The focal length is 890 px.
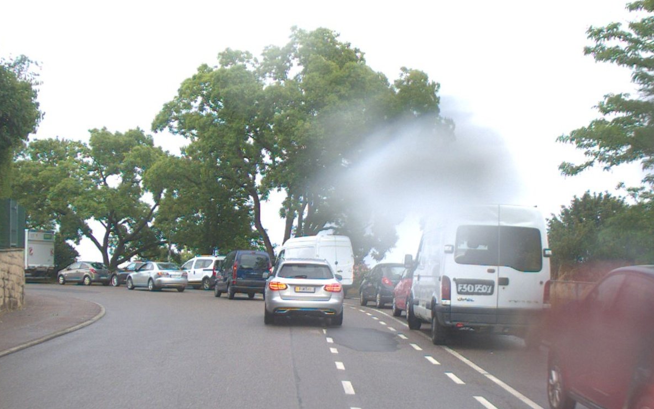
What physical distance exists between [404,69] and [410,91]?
1.37 metres

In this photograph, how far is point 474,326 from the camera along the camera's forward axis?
15565 millimetres

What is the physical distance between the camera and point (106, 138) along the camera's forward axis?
6091 cm

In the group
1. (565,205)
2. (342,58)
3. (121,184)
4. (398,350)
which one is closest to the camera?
(398,350)

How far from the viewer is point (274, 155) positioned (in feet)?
160

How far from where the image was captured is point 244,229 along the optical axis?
5742 cm

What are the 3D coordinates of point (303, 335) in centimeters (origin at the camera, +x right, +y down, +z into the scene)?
(-44, 236, 1678)

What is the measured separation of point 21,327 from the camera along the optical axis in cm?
1892

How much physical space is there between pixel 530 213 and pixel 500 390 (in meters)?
5.64

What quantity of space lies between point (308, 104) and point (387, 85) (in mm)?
5742

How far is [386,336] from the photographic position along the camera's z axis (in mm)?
17343

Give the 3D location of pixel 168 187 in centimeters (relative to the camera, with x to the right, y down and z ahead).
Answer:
(-881, -90, 5000)

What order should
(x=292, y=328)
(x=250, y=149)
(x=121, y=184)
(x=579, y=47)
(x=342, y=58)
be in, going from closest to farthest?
(x=292, y=328) → (x=579, y=47) → (x=342, y=58) → (x=250, y=149) → (x=121, y=184)

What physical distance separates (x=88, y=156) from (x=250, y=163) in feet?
79.1

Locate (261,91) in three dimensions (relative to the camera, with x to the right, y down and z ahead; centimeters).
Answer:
(-333, -546, 4559)

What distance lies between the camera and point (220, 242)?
5677 cm

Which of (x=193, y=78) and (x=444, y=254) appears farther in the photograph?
(x=193, y=78)

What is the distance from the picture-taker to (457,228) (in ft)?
51.3

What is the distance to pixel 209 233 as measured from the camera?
5655 centimetres

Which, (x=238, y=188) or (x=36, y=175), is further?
(x=36, y=175)

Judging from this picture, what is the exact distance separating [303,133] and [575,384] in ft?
114

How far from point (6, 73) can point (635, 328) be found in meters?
18.7
